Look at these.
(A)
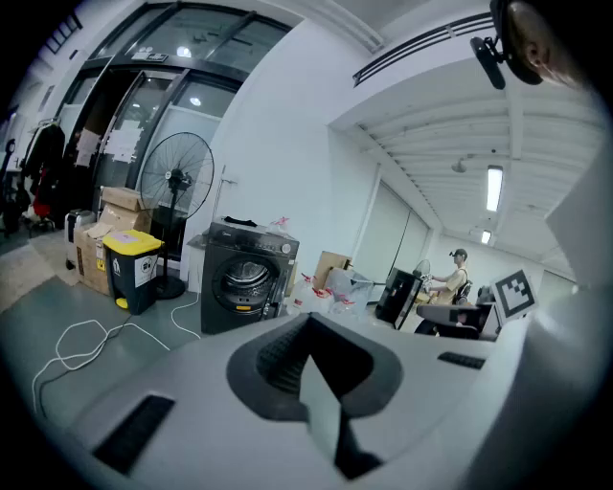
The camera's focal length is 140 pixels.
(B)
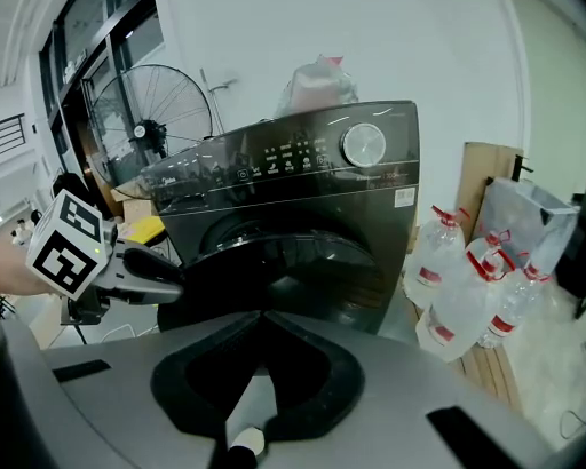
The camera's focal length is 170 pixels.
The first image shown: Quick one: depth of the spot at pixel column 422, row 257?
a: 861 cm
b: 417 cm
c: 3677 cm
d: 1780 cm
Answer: b
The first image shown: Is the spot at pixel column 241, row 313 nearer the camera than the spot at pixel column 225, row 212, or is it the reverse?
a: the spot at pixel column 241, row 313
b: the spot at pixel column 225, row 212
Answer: a
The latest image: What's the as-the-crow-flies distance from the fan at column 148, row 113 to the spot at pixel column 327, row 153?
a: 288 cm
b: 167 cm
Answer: b
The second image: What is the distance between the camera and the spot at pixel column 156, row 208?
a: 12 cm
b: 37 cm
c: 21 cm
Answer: b
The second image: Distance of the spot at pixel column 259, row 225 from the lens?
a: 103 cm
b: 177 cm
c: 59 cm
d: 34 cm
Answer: d
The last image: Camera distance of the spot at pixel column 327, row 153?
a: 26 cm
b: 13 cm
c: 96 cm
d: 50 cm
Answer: a
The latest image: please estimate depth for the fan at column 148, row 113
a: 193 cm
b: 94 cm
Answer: b
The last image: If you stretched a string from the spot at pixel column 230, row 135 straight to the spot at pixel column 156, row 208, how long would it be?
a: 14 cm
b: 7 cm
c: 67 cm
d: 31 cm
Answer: d
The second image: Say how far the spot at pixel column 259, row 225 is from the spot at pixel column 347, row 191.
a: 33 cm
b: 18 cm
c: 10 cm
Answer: b
